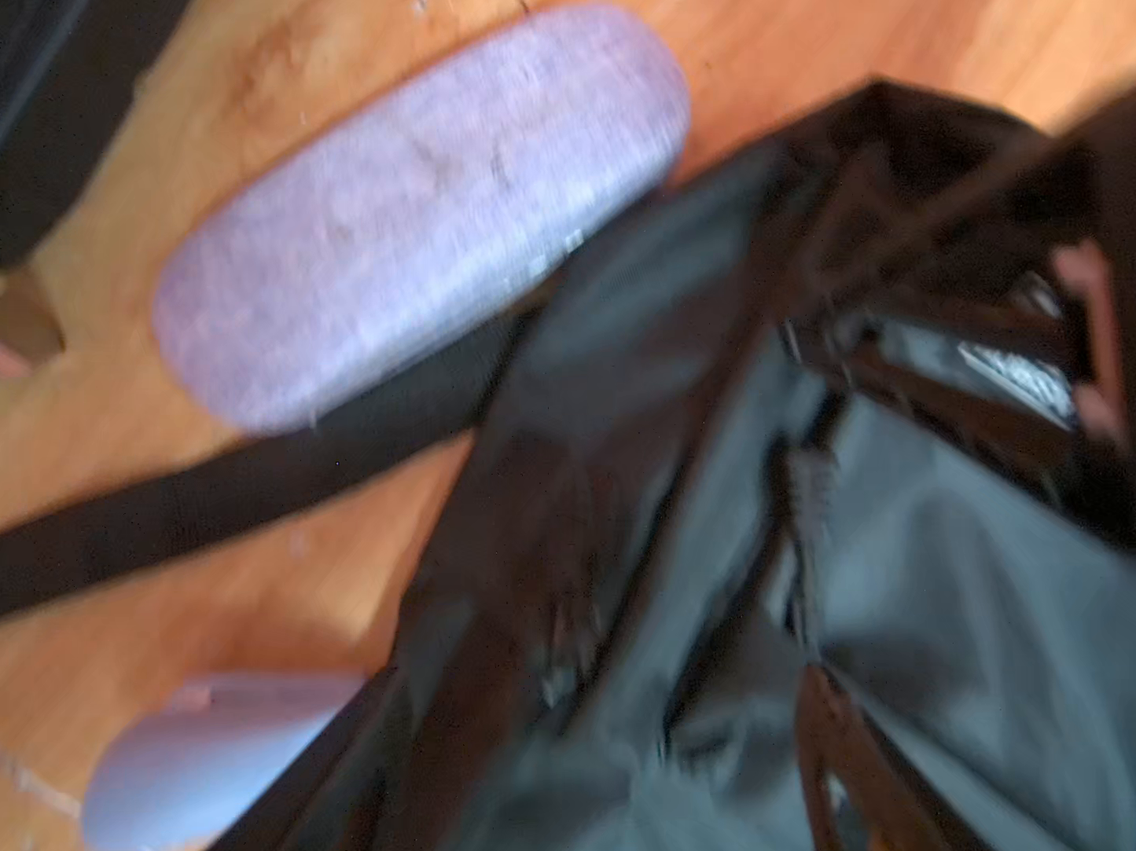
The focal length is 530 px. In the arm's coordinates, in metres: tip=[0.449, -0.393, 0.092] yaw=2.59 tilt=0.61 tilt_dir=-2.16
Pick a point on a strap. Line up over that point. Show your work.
Strap: pixel (170, 515)
Spot straight below the gripper: (587, 628)
Offset right in the image ≈ -0.128 m
Offset up in the image ≈ 0.027 m
Image right, in the arm's axes = (cos(yaw), sin(yaw)) = (cos(2.59), sin(2.59)) = (-0.852, 0.524)
Image up, in the arm's axes = (-sin(yaw), cos(yaw)) = (-0.524, -0.852)
Move = offset right × image right + offset up × image up = -0.128 × (-0.852, 0.524) + 0.027 × (-0.524, -0.852) = (0.095, -0.090) m
Goal = tip + move = (0.449, -0.393) + (0.095, -0.090) = (0.544, -0.483) m
Length of the move = √(0.095² + (-0.090)²) = 0.131 m
Lined up to begin with (within 0.02 m)? 0.131 ≥ 0.02, so no
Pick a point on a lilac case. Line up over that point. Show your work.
Lilac case: pixel (401, 229)
Spot straight below the gripper: (587, 628)
Offset right in the image ≈ -0.048 m
Offset up in the image ≈ 0.096 m
Image right, in the arm's axes = (cos(yaw), sin(yaw)) = (cos(2.59), sin(2.59)) = (-0.852, 0.524)
Image up, in the arm's axes = (-sin(yaw), cos(yaw)) = (-0.524, -0.852)
Move = offset right × image right + offset up × image up = -0.048 × (-0.852, 0.524) + 0.096 × (-0.524, -0.852) = (-0.009, -0.107) m
Goal = tip + move = (0.449, -0.393) + (-0.009, -0.107) = (0.440, -0.500) m
Length of the move = √((-0.009)² + (-0.107)²) = 0.107 m
Lined up to begin with (within 0.02 m)? 0.107 ≥ 0.02, so no
